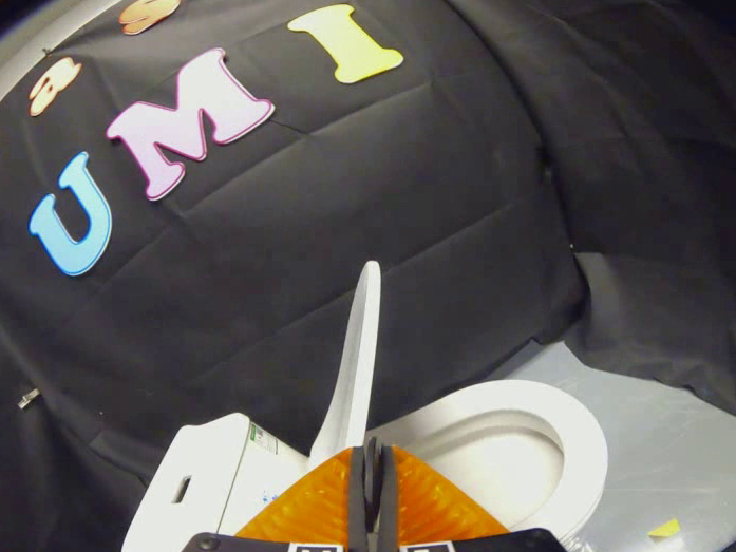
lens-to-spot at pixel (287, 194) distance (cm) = 73
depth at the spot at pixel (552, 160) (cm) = 79
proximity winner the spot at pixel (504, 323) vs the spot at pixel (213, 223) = spot at pixel (213, 223)
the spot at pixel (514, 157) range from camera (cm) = 76
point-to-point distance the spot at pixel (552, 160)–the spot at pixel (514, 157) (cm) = 13
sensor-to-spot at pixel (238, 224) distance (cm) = 74
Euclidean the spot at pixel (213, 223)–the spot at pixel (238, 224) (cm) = 6
